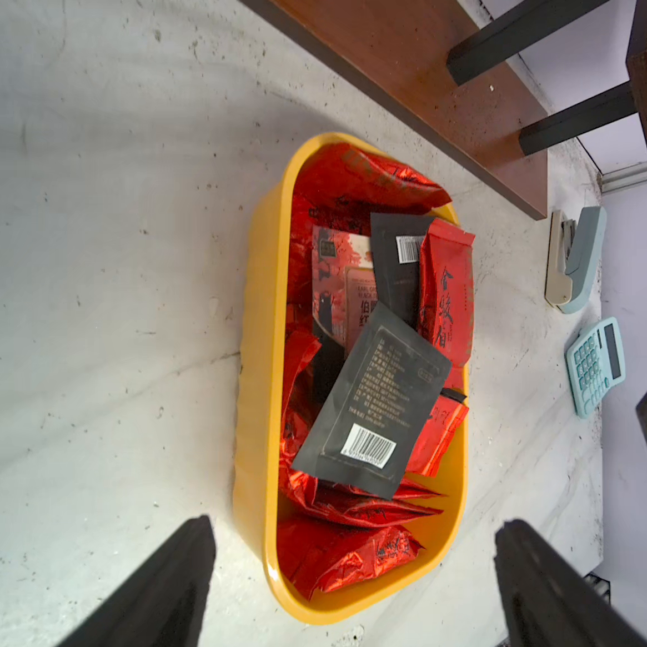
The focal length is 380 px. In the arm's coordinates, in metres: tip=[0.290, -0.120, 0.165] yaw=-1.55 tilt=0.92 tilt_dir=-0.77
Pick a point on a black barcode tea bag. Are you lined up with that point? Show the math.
Black barcode tea bag: pixel (360, 442)
Spot straight below the gripper: (173, 457)
Offset right in the image: about 0.072 m
Offset up in the image: about 0.007 m
Image right, in the arm's axes = (cos(yaw), sin(yaw)) = (cos(-1.55), sin(-1.55)) = (0.021, -1.000)
Image up, in the arm's axes = (-sin(yaw), cos(yaw)) = (1.000, 0.021)
Move = offset right * image right + offset up * image up = 0.072 * (0.021, -1.000) + 0.007 * (1.000, 0.021) = (0.009, -0.072) m
Target = tip + move = (0.290, -0.120) + (0.009, -0.072) = (0.299, -0.192) m
Length of the move = sqrt(0.009^2 + (-0.072)^2) = 0.073 m
Lined up (within 0.02 m)? 0.073 >= 0.02, so no
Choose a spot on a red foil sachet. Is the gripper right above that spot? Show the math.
Red foil sachet: pixel (445, 322)
Spot straight below the gripper: (173, 457)
Offset right in the image: about 0.137 m
Offset up in the image: about 0.072 m
Image right, in the arm's axes = (cos(yaw), sin(yaw)) = (cos(-1.55), sin(-1.55)) = (0.021, -1.000)
Image up, in the arm's axes = (-sin(yaw), cos(yaw)) = (1.000, 0.021)
Move = offset right * image right + offset up * image up = 0.137 * (0.021, -1.000) + 0.072 * (1.000, 0.021) = (0.075, -0.135) m
Target = tip + move = (0.290, -0.120) + (0.075, -0.135) = (0.365, -0.255) m
Length of the move = sqrt(0.075^2 + (-0.135)^2) = 0.154 m
Lined up (within 0.02 m)? 0.154 >= 0.02, so no
